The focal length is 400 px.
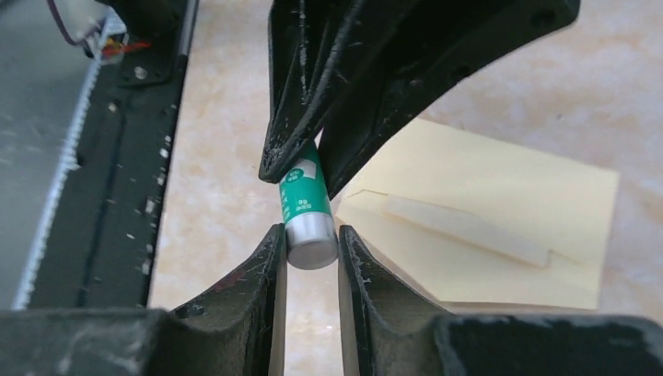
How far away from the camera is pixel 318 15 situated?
15.6cm

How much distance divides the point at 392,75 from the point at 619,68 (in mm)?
365

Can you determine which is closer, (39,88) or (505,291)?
(505,291)

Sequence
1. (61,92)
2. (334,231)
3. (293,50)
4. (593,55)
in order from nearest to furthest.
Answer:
1. (334,231)
2. (293,50)
3. (593,55)
4. (61,92)

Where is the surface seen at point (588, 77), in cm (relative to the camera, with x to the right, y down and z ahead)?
(25.9, -11.1, 39.8)

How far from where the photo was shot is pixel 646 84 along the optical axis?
38.6cm

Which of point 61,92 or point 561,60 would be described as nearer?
point 561,60

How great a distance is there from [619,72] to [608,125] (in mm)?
68

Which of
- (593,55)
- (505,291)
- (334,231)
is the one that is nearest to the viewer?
(334,231)

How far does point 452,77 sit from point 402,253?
216mm

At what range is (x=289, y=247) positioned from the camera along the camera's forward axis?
0.453ft

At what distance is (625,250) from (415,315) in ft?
1.098

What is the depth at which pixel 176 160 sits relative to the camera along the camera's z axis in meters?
0.425

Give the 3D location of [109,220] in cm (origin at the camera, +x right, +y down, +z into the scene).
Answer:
(-22.6, 3.3, 40.0)

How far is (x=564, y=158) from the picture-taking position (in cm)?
36.3

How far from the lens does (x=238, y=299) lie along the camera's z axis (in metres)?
0.082

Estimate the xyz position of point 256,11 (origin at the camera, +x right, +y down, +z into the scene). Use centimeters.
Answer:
(-9.8, -23.0, 51.3)

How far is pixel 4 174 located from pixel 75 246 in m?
0.149

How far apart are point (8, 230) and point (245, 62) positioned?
31.3cm

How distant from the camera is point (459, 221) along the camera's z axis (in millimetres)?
349

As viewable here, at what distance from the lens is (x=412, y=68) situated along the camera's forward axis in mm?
152

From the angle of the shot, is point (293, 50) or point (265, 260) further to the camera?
point (293, 50)

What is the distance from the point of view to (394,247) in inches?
13.65
